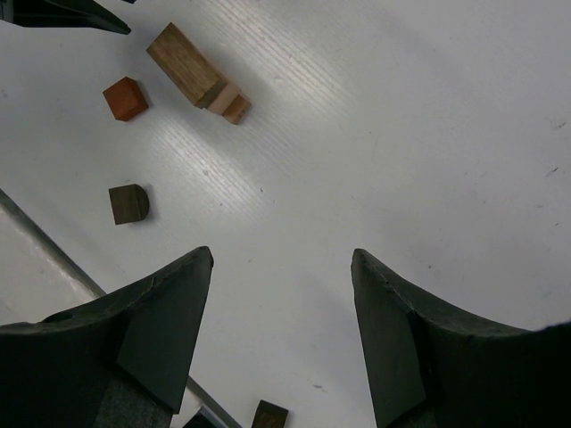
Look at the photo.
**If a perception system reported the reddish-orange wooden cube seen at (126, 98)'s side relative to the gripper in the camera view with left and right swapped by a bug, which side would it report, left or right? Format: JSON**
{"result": "right"}

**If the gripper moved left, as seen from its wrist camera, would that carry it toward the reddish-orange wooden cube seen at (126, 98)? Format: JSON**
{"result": "yes"}

